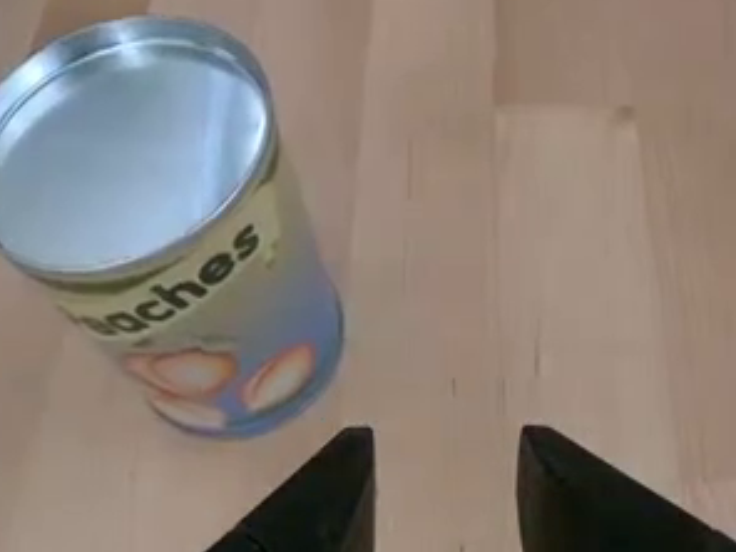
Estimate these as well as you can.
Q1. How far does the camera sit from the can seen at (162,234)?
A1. 15.5 cm.

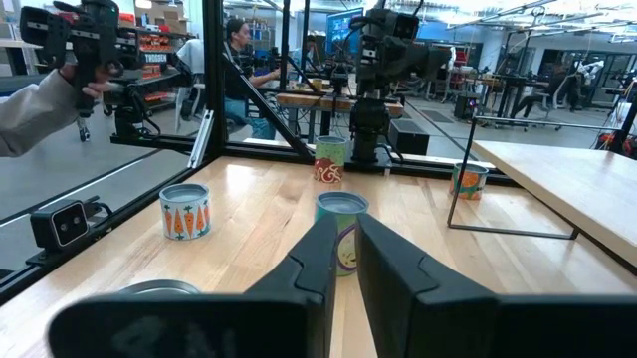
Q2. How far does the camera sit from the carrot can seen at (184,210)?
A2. 41.9 cm.

